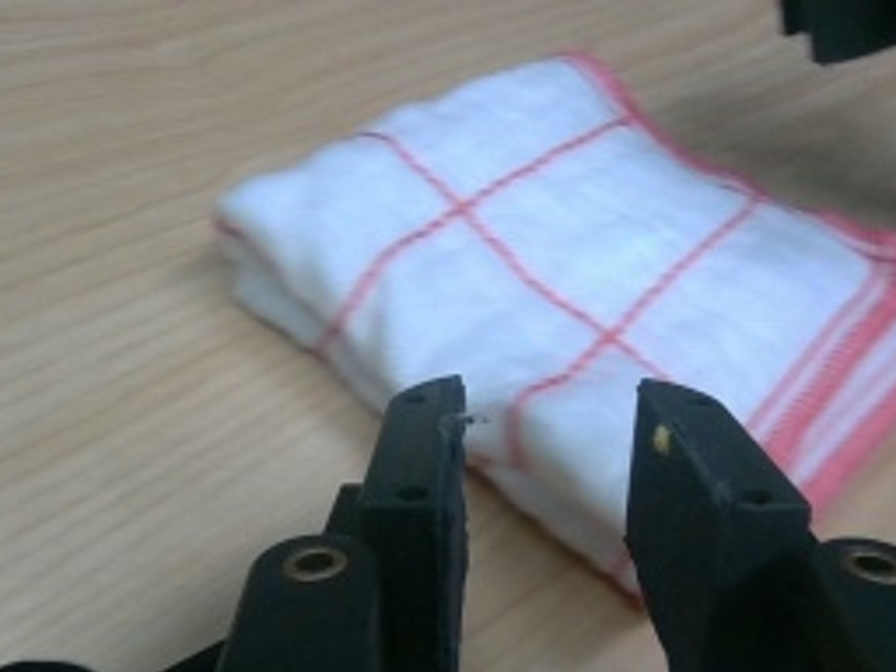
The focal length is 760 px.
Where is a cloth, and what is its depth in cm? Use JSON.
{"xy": [561, 278], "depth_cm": 17.5}
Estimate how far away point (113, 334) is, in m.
0.163
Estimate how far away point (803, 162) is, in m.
0.268
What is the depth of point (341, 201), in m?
0.164
